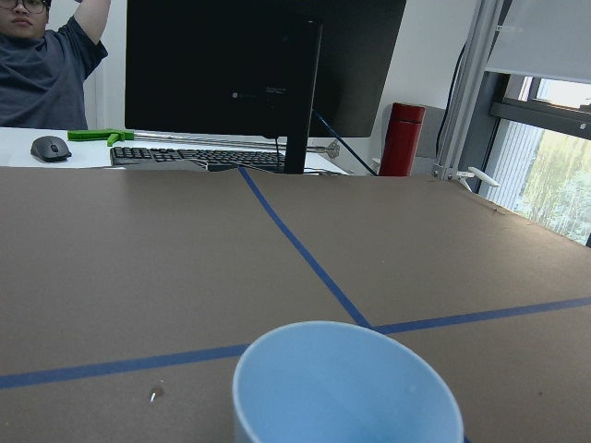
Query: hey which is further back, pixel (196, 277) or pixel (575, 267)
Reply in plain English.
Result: It's pixel (575, 267).
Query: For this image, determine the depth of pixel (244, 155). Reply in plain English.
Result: About 111 cm.
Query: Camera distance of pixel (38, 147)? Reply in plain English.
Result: It's about 90 cm away.
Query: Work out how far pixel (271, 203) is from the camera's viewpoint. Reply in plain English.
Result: I'd estimate 56 cm.
